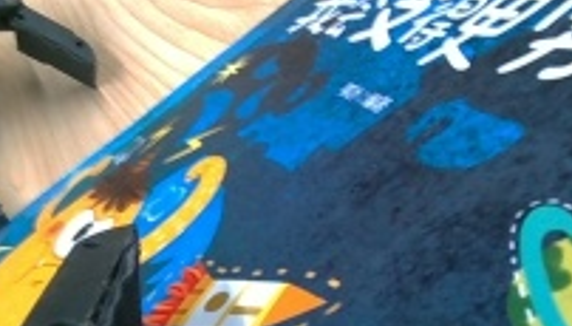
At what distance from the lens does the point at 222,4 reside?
28.0 cm

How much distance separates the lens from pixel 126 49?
0.946 ft

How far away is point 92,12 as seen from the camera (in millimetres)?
320

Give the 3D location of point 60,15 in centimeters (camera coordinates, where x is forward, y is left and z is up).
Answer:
(33.0, 12.1, 7.9)

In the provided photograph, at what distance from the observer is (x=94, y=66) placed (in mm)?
268

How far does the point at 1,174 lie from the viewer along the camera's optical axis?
0.890ft

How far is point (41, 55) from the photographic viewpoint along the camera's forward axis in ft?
0.898

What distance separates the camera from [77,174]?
235 mm

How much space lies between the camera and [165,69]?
0.269m

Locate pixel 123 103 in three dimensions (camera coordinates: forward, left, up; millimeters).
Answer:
(266, 71, 26)

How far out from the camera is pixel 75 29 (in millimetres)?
317
